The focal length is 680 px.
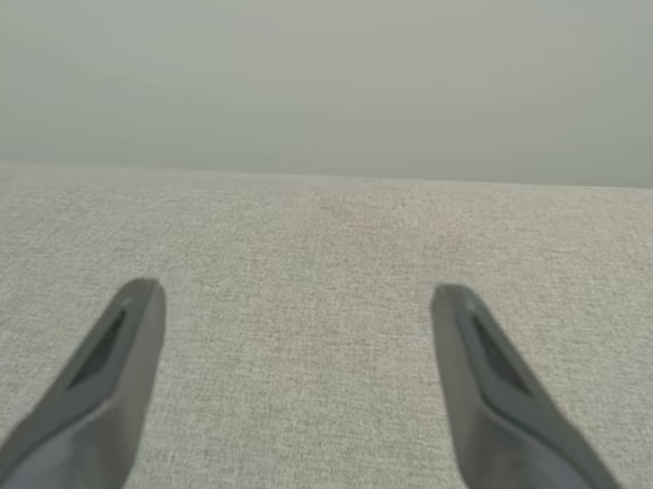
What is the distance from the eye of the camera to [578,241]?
0.395 m

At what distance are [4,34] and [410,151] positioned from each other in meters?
0.427

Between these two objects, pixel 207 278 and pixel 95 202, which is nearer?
pixel 207 278

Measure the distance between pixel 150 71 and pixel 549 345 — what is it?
49.5cm

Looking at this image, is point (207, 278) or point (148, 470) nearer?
point (148, 470)

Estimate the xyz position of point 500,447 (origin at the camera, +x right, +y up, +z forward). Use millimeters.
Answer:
(20, -24, 80)

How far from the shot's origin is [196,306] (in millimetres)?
327

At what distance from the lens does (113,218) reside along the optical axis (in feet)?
1.307

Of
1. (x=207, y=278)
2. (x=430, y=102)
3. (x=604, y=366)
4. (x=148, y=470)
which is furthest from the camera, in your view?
(x=430, y=102)

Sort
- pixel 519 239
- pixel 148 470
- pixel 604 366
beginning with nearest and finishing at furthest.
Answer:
pixel 148 470 < pixel 604 366 < pixel 519 239

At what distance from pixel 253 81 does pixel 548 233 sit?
358mm

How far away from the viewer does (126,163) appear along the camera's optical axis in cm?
72.8

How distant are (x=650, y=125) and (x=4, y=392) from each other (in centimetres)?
59.3

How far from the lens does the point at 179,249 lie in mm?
370

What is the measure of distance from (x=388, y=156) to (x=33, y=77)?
0.378 m

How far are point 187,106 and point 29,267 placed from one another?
36.3cm

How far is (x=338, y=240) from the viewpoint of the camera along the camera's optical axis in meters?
0.384

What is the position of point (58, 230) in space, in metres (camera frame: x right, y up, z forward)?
(-0.158, 0.008, 0.385)

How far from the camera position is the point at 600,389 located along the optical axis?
11.64 inches

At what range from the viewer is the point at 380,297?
33.9 cm

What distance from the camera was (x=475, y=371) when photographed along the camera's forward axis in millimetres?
87

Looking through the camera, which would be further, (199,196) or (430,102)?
(430,102)

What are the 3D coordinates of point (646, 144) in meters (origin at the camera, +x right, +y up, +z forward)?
(0.299, 0.094, 0.652)
